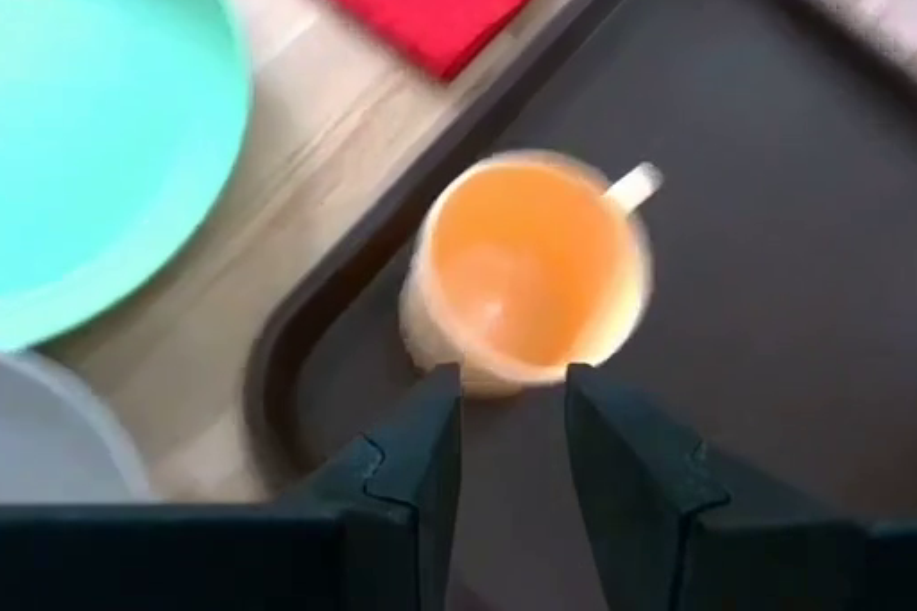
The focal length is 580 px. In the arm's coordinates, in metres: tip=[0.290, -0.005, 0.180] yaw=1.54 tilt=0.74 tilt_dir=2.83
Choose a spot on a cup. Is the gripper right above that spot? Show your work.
Cup: pixel (529, 282)
Where the gripper would land: (399, 464)
Error right in the image ≈ 0.059 m
Error up in the image ≈ 0.088 m
Image right, in the arm's axes = (cos(yaw), sin(yaw)) = (cos(1.54), sin(1.54)) = (0.031, 1.000)
Image up, in the arm's axes = (-sin(yaw), cos(yaw)) = (-1.000, 0.031)
Move = error right * image right + error up * image up = 0.059 * (0.031, 1.000) + 0.088 * (-1.000, 0.031) = (-0.086, 0.062) m
Target = tip + move = (0.290, -0.005) + (-0.086, 0.062) = (0.204, 0.057) m
Distance to move = sqrt((-0.086)^2 + 0.062^2) = 0.106 m
Lined up (within 0.02 m)? 0.106 >= 0.02, so no
